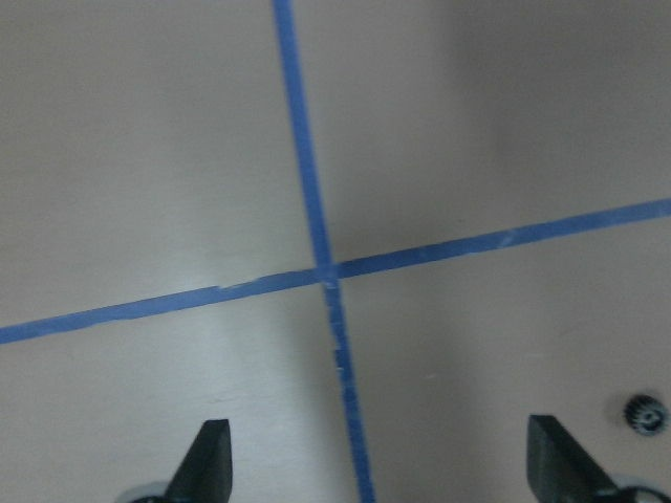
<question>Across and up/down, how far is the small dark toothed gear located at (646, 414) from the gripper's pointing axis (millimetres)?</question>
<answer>Right: 168 millimetres, down: 52 millimetres</answer>
